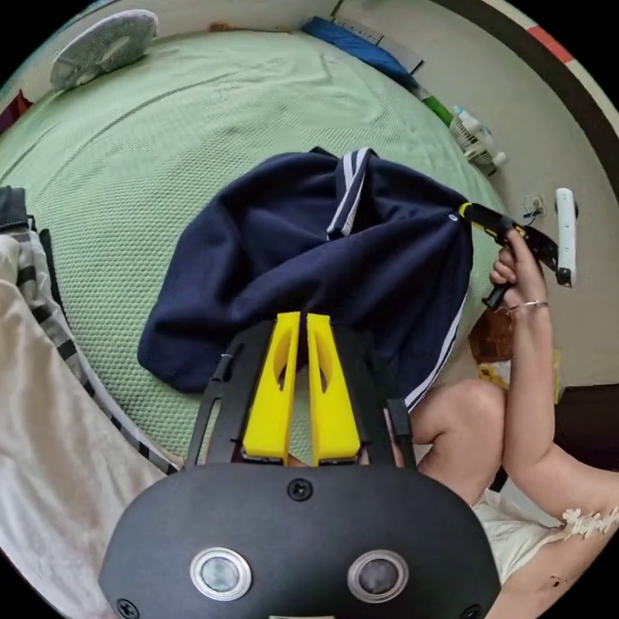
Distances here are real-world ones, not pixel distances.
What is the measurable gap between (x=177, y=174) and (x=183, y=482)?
0.360 metres

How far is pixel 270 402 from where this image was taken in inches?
2.87

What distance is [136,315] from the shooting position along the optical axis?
20.5cm

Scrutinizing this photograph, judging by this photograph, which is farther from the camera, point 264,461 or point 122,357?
point 122,357

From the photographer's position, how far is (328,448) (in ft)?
0.195

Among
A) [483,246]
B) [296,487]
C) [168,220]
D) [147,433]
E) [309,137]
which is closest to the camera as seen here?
[296,487]

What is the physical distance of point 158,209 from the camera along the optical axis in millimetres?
231

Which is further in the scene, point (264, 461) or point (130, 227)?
point (130, 227)

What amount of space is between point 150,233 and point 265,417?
28.2 cm

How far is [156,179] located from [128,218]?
0.242ft

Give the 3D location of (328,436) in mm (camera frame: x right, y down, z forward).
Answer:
(6, 42, 63)

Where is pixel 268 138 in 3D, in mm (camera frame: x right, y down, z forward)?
(-69, -305, 311)

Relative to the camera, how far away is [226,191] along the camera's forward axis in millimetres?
244

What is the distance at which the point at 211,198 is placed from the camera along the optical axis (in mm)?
258

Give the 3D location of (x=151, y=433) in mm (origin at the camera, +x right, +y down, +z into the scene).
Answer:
(-194, 148, 190)

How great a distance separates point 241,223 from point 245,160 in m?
0.135

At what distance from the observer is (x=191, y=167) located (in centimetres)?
25.5

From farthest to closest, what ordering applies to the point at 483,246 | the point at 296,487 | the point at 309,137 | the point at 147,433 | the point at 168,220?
1. the point at 483,246
2. the point at 309,137
3. the point at 168,220
4. the point at 147,433
5. the point at 296,487

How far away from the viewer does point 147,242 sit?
0.220 meters

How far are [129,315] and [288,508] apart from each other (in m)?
0.269

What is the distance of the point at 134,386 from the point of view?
19.2 cm

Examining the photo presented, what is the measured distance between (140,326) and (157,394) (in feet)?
0.273

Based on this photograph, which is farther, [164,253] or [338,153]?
[338,153]
